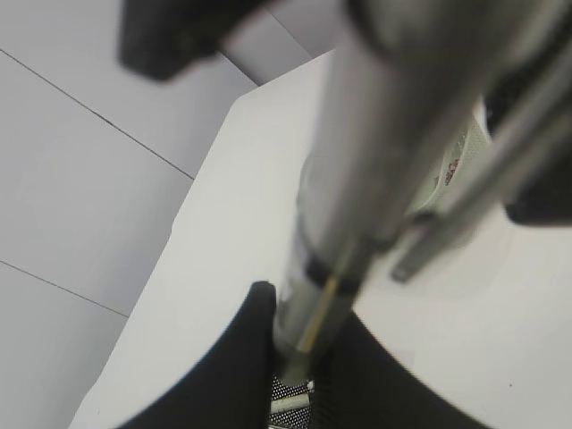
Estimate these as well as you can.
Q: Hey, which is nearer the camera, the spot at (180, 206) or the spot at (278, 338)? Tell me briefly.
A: Looks like the spot at (278, 338).
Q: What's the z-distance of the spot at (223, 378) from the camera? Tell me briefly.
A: Roughly 3.0 in.
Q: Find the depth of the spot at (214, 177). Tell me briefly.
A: About 39.3 in from the camera.
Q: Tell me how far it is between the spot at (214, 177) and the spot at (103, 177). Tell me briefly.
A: roughly 9.3 in
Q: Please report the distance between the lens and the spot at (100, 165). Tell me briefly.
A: I'd estimate 37.6 in.
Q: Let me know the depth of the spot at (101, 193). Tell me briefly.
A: It's roughly 37.4 in from the lens.
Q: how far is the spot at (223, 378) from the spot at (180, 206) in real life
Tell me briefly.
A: ~39.4 in
